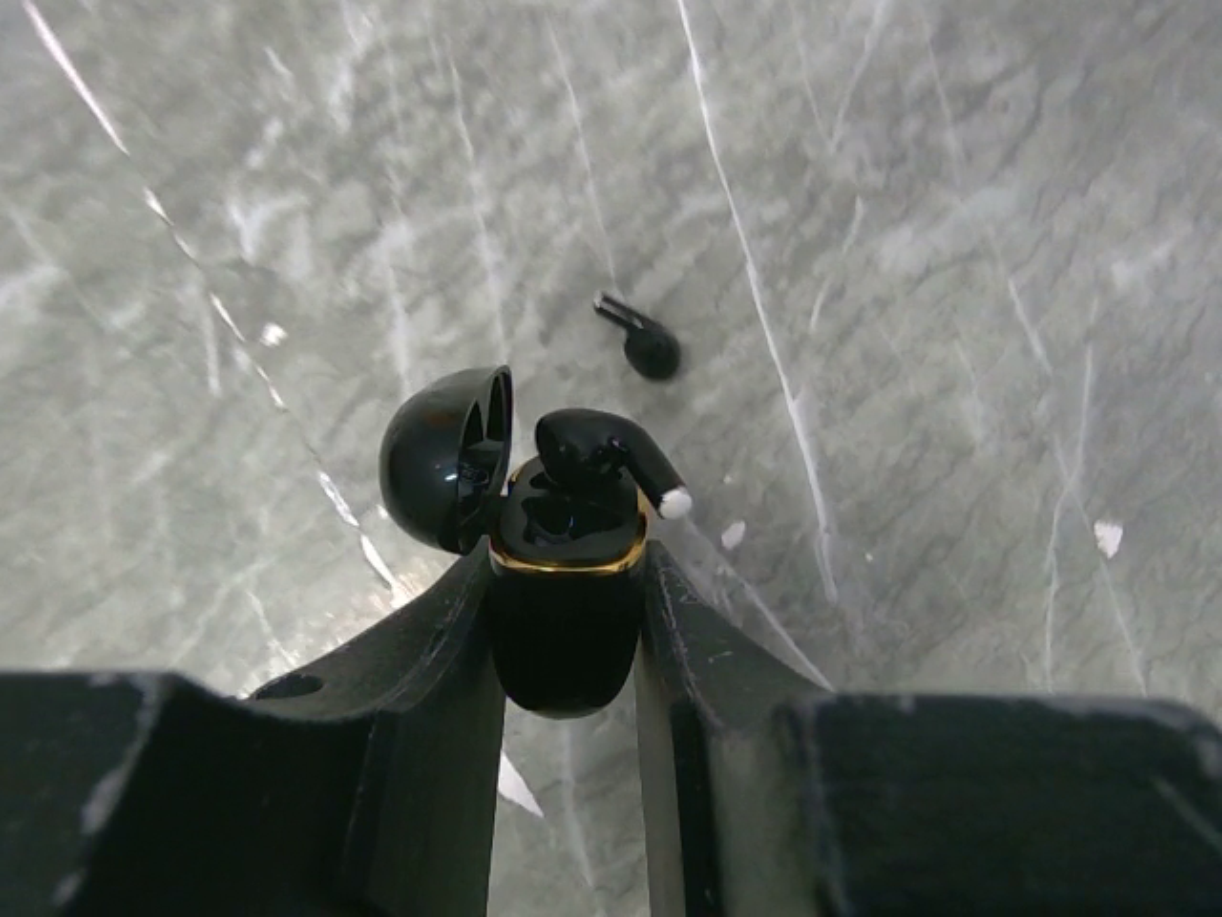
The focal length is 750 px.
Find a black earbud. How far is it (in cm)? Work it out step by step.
Position in the image: (652, 348)
Endpoints: (600, 297), (674, 372)
Size in pixels = sqrt((674 - 600)**2 + (372 - 297)**2) = 105 px
True size ~ 3.1 cm
Depth = focal length * true size / size in pixels = 750 * 3.1 / 105 = 22.1 cm
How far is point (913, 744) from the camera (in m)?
0.032
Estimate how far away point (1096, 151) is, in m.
0.230
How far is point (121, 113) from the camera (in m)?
0.225
